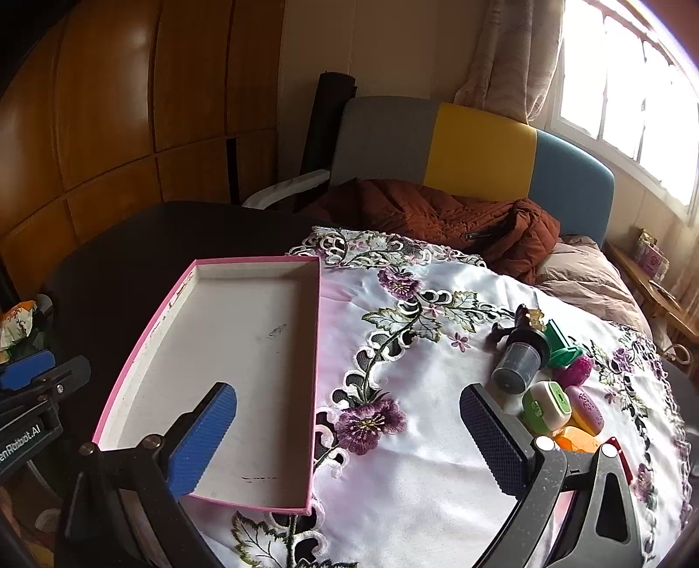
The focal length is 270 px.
In this image, the depth of pixel (x=486, y=514) is roughly 14 centimeters.
The green-white case @ (x=545, y=406) lies at roughly 18 centimeters from the camera.
Comparing the dark cylinder @ (x=517, y=365) and the rust-brown jacket @ (x=432, y=218), the more distant object is the rust-brown jacket.
Relative to the camera, the white floral cloth @ (x=419, y=437) sits at a depth of 20 centimeters.
In this photo, of pixel (x=488, y=448) and pixel (x=337, y=234), the more distant one is pixel (x=337, y=234).
The actual distance between the green-white case @ (x=545, y=406) and the rust-brown jacket @ (x=432, y=218) is close to 60 centimeters.
The camera sees pixel (x=276, y=442) at a depth of 19 centimeters.
